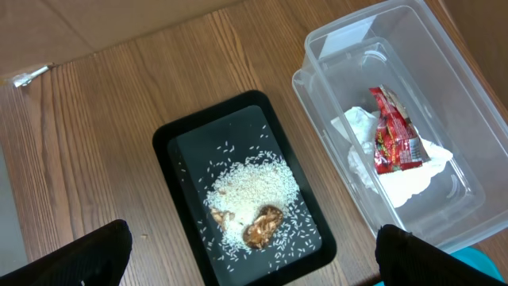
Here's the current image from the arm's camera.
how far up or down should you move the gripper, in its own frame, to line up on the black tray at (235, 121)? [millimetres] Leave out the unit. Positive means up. -81
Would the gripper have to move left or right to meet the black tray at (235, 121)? left
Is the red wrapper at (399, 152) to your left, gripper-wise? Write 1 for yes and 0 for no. 0
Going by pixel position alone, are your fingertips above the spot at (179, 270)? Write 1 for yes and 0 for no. 1
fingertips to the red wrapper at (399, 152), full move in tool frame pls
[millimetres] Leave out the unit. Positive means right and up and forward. [203, -96, 248]
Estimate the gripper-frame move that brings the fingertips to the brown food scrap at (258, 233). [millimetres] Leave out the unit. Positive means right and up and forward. [5, -214, 212]
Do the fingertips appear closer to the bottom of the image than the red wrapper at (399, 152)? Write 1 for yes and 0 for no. 1
